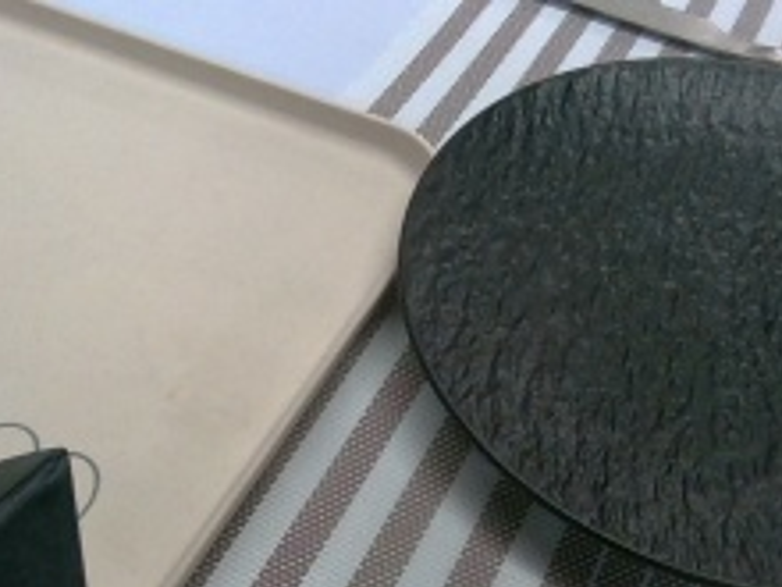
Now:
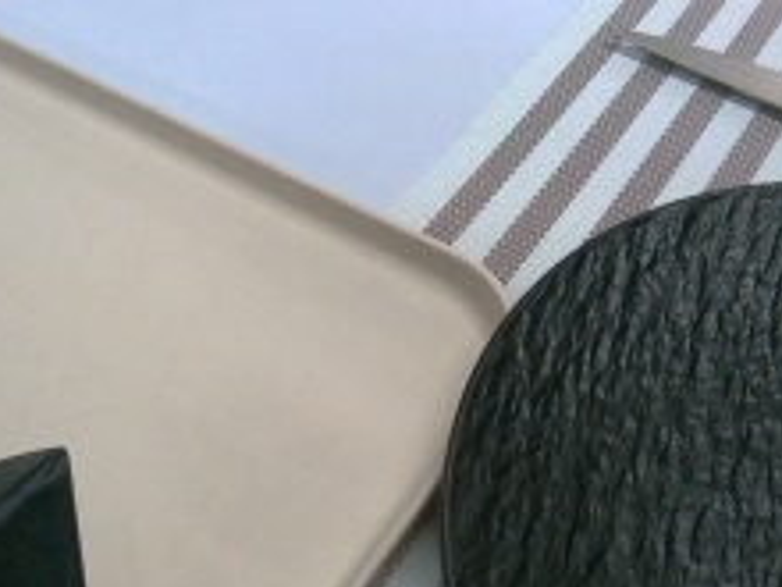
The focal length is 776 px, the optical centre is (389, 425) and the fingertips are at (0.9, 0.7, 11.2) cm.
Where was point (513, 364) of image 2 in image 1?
[443, 188]
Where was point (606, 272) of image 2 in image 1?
[508, 125]
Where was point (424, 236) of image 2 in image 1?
[366, 114]
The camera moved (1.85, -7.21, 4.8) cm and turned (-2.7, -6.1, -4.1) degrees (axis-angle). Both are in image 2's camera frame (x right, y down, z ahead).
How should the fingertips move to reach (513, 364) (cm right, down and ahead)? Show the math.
Same point in image 1: (443, 188)
Lens distortion: small
Without the rotation = (443, 188) rotated by (2.7, 6.1, 4.1) degrees = (547, 151)
Parallax in y = 151 − 364 = -213 px
Pixels from centre = 151 − 425 = -274 px
Depth = (focal length × move down − pixels from centre × move ahead) / parallax = (776 × (-7.21) − (-274) × 4.8) / (-213) = (-5594.96 − (-1315.2)) / (-213) = -4279.76 / (-213) = 20.1 cm
Right of the camera = (x − centre x) × depth / focal length = (513 − 389) × 20.1 / 776 = 3.2 cm
Down from the camera = (y − centre y) × depth / focal length = (364 − 425) × 20.1 / 776 = -1.6 cm
From the fingertips = (right, down, depth) − fingertips = (3.2, -1.6, 20.1) − (0.9, 0.7, 11.2) = (2.3, -2.3, 8.9) cm
If I closed now, would that point be between the fingertips? no
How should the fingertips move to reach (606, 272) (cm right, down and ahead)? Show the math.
Same point in image 1: (508, 125)
Lens distortion: small
Without the rotation = (508, 125) rotated by (2.7, 6.1, 4.1) degrees = (621, 87)
Parallax in y = 87 − 272 = -185 px
Pixels from centre = 87 − 425 = -338 px
Depth = (focal length × move down − pixels from centre × move ahead) / parallax = (776 × (-7.21) − (-338) × 4.8) / (-185) = (-5594.96 − (-1622.4)) / (-185) = -3972.56 / (-185) = 21.5 cm
Right of the camera = (x − centre x) × depth / focal length = (606 − 389) × 21.5 / 776 = 6.0 cm
Down from the camera = (y − centre y) × depth / focal length = (272 − 425) × 21.5 / 776 = -4.2 cm
From the fingertips = (right, down, depth) − fingertips = (6.0, -4.2, 21.5) − (0.9, 0.7, 11.2) = (5.1, -4.9, 10.3) cm
If I closed now, would that point be between the fingertips? no
